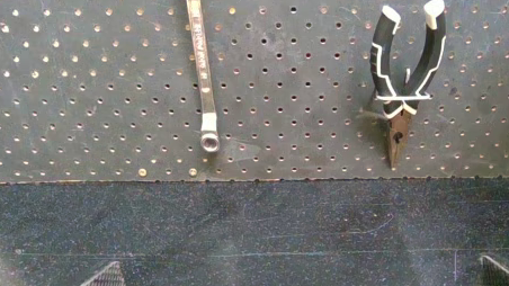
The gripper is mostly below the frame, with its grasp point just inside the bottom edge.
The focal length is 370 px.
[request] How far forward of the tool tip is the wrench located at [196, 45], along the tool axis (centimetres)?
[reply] Approx. 24.0 centimetres.
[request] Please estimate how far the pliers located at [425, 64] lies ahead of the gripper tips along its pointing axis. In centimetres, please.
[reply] Approx. 23.3 centimetres.
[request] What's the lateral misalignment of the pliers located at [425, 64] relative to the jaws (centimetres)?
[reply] 9.4 centimetres to the right.
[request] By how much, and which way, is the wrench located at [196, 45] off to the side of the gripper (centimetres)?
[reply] 9.7 centimetres to the left.
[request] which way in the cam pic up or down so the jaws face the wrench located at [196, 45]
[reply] Up.
